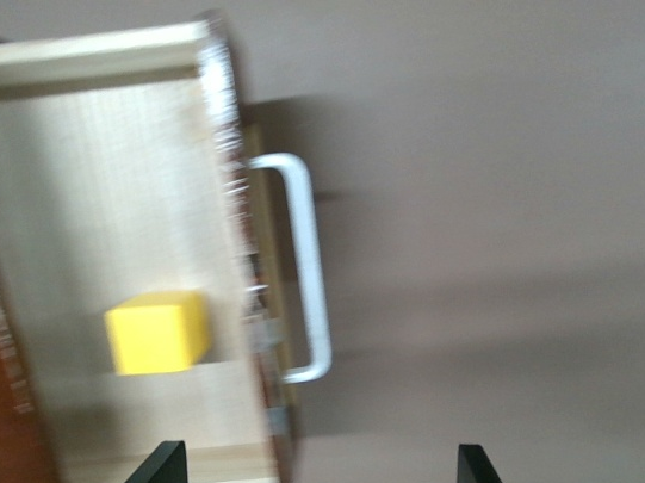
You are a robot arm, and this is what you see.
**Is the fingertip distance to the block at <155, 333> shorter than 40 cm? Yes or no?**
Yes

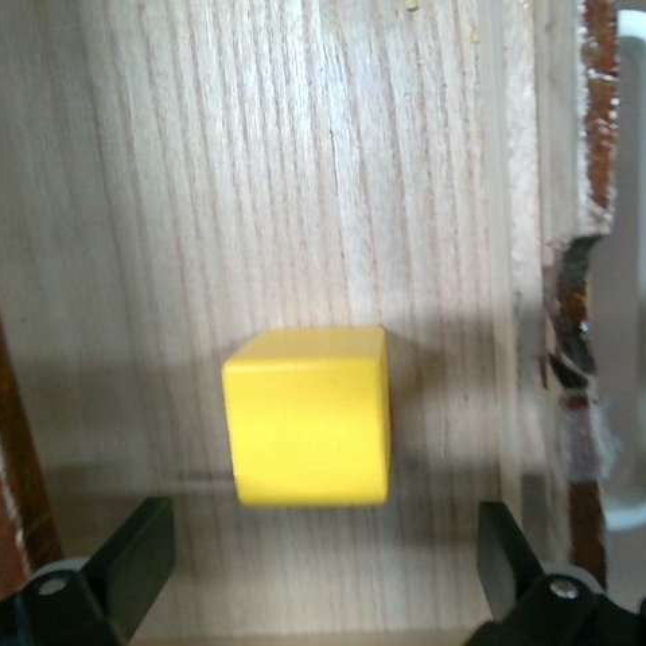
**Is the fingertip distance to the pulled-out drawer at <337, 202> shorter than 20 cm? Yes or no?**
Yes

